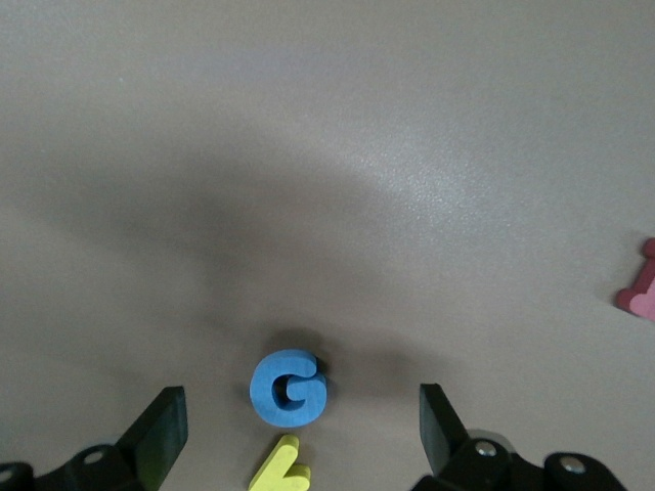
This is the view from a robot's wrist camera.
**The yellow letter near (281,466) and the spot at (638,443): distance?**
156 mm

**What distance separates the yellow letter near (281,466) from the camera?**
166 mm

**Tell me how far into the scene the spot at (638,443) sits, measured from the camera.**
172 mm

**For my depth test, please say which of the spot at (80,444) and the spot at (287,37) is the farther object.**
the spot at (80,444)

